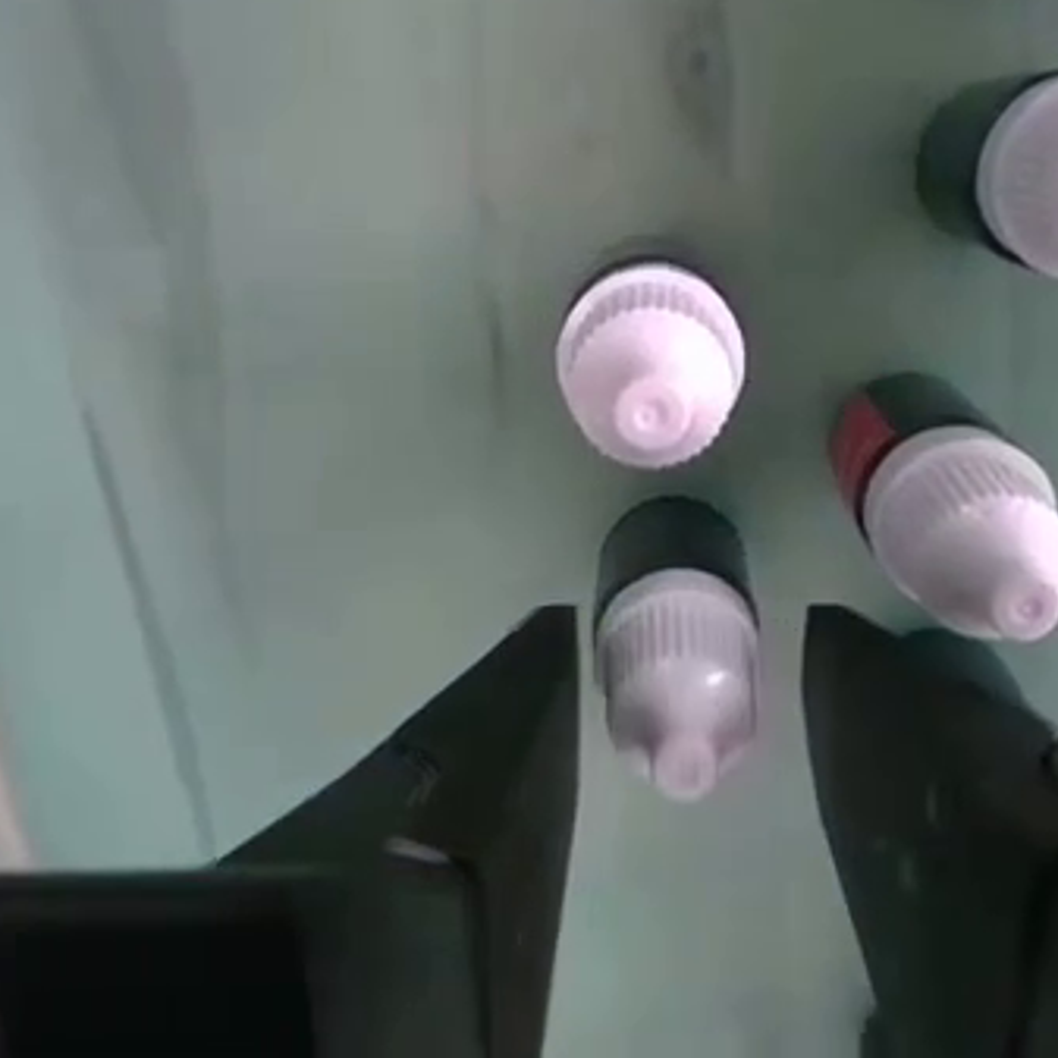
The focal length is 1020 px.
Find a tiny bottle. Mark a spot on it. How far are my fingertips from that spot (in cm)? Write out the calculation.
Where the fingertips would meet: at (711, 660), depth ≈ 10.9 cm
Tiny bottle: at (676, 616), depth ≈ 9.8 cm
Forward = object depth - fingertip depth = 9.8 - 10.9 = -1.1 cm
Right of the fingertips ≈ -0.4 cm
Down from the fingertips ≈ -0.6 cm
Straight-line distance = √(forward² + right² + down²) = √((-1.1)² + (-0.4)² + (-0.6)²) = 1.3 cm
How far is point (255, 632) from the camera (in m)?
0.14
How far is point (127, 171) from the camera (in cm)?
12.4
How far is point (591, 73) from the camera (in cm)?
11.8
